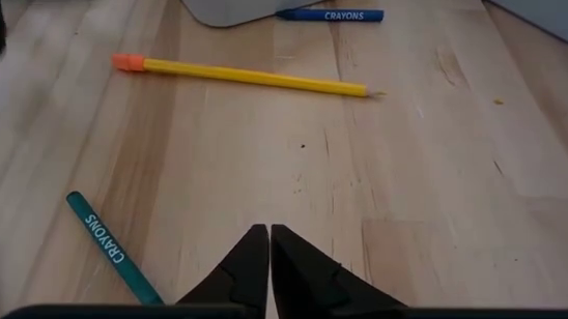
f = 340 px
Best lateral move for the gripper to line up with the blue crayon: right.
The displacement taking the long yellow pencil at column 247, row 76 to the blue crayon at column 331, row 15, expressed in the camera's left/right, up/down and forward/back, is 6.9 cm right, 6.5 cm up and 4.3 cm forward.
